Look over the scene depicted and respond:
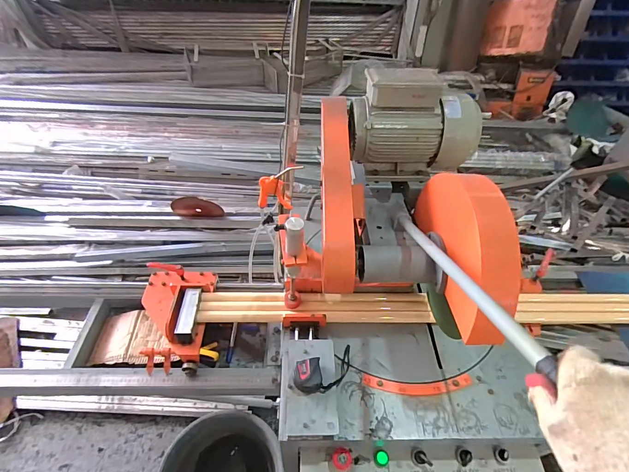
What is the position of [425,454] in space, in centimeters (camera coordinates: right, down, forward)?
(24.4, 48.0, 76.8)

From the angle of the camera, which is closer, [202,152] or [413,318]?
[413,318]

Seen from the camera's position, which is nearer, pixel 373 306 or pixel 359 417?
pixel 359 417

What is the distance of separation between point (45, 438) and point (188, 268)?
0.877m

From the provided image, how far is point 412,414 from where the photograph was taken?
29.69 inches

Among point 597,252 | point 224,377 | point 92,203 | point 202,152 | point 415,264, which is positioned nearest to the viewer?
point 415,264

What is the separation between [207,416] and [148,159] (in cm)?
179.7

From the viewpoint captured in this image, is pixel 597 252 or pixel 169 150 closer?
pixel 597 252

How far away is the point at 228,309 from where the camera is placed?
90.2cm

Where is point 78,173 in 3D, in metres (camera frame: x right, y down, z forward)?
(-1.649, -0.440, 2.445)

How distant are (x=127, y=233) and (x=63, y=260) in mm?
421

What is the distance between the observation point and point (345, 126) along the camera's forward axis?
34.30 inches

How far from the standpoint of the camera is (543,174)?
7.835 ft

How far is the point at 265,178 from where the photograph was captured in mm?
852

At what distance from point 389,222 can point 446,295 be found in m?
0.226

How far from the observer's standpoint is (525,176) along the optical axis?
2382mm

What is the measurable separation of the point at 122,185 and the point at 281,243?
1931 millimetres

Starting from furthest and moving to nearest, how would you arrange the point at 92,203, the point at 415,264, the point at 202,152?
the point at 202,152 > the point at 92,203 > the point at 415,264

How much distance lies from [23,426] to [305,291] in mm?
1348

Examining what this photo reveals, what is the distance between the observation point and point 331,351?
31.96 inches

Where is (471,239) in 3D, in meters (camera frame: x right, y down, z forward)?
(0.284, 0.007, 0.631)

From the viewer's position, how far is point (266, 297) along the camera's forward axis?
919 millimetres

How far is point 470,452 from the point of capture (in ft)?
2.535
